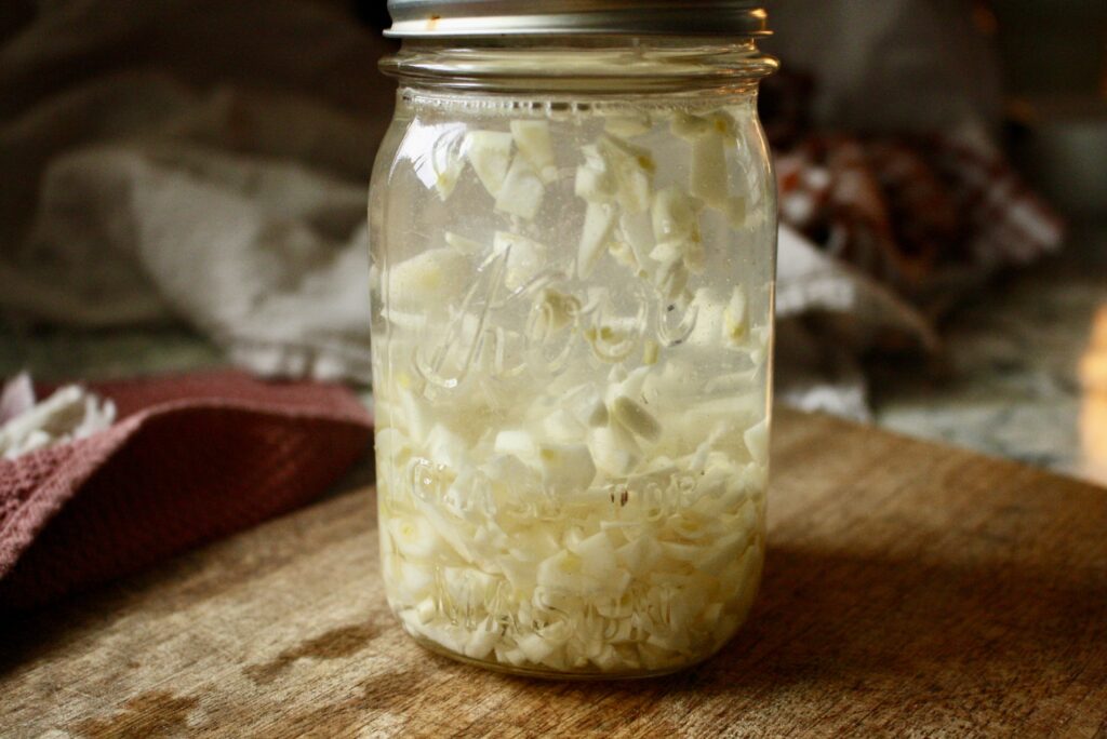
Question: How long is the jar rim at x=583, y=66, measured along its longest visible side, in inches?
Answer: My estimate is 3.6in.

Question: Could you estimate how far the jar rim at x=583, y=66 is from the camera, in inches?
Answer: The jar rim at x=583, y=66 sits about 16.4in away.

